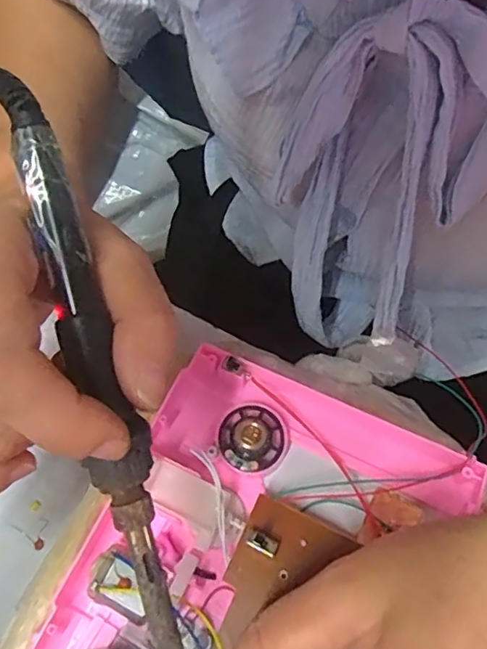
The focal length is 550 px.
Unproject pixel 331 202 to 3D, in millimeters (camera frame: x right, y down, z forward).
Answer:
(41, -57, 258)

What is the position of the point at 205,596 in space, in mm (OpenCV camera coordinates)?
(-15, 105, 223)

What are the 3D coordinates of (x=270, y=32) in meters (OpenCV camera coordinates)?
(0.011, -0.121, 0.222)

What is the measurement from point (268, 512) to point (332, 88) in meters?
0.167

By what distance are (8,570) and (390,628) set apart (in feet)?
0.583

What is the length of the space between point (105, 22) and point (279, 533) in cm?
28.1

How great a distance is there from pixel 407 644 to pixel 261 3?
0.226 metres

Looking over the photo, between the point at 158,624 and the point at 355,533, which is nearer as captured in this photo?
the point at 158,624

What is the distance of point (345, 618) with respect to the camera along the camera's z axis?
0.167 m

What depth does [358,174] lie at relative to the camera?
0.250m

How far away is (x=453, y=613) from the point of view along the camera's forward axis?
15.3 cm

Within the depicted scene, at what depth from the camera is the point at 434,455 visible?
0.799 feet

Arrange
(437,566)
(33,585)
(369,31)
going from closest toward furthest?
(437,566) → (369,31) → (33,585)

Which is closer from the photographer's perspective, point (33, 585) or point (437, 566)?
point (437, 566)

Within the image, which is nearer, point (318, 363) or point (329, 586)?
point (329, 586)

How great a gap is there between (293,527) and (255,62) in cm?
19.2

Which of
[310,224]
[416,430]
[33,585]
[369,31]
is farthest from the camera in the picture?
[310,224]

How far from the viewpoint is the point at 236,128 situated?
0.879 ft

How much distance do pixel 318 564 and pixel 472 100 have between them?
0.185 meters

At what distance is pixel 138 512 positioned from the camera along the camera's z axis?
6.68 inches

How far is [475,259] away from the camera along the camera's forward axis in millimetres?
257

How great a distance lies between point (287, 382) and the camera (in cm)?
25.3

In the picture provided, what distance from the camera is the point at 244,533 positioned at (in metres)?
0.223
